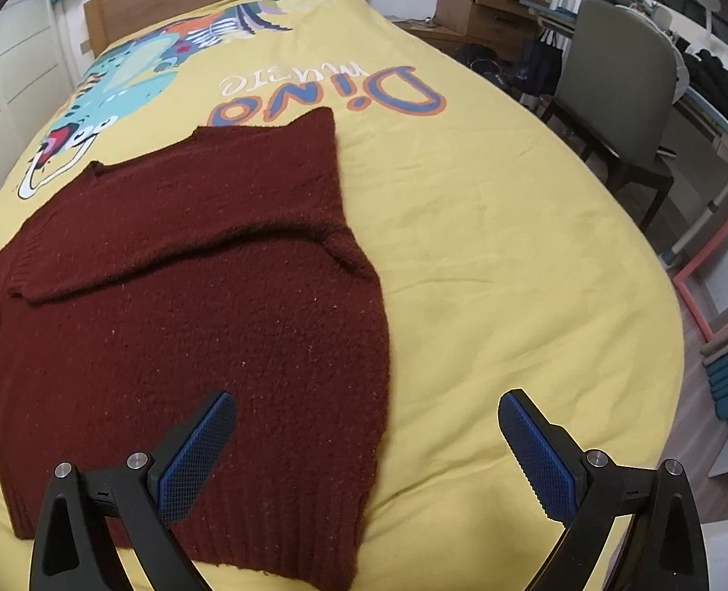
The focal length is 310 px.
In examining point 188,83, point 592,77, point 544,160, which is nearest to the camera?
point 544,160

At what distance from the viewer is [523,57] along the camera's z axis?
1105 millimetres

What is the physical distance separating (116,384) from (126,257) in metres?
0.117

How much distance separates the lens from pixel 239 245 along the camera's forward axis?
241 millimetres

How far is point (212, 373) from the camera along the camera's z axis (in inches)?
7.44

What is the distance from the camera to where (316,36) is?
0.648 metres

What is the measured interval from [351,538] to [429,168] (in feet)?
1.077

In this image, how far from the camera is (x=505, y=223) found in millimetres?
274

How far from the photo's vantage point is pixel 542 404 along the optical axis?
0.190 m

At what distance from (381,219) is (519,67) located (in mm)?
1653

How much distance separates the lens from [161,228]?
0.242m

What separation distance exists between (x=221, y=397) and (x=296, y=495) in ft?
0.337

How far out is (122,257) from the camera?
226mm

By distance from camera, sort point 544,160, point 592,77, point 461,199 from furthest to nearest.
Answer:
1. point 592,77
2. point 544,160
3. point 461,199

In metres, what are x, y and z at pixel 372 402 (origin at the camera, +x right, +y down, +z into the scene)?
(0.005, 0.065, 0.183)

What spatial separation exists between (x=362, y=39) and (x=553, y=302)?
0.812 m

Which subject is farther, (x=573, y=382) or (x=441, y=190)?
(x=441, y=190)

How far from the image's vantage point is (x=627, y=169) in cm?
60.3

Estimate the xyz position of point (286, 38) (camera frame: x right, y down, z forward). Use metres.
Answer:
(-0.222, -0.718, 0.642)

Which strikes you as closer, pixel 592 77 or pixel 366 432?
pixel 366 432

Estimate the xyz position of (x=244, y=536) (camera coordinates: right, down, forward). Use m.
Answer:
(-0.073, 0.143, 0.136)

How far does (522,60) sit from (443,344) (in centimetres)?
172.3
